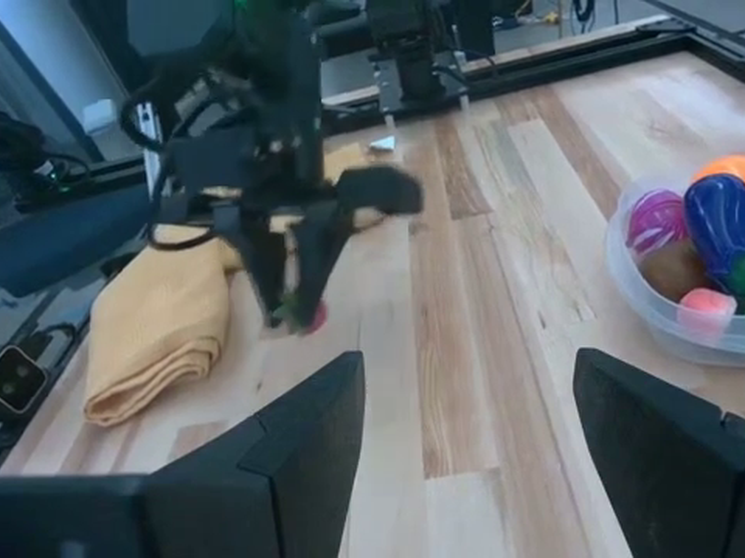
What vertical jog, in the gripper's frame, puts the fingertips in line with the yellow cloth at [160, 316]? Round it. Down 5in.
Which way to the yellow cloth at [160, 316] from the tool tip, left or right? Left.
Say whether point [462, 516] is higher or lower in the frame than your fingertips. Lower.
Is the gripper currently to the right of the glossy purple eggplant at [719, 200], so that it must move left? No.
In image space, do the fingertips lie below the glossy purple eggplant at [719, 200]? Yes.
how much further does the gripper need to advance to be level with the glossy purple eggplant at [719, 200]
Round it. 7in.
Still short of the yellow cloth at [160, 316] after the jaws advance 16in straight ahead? No.
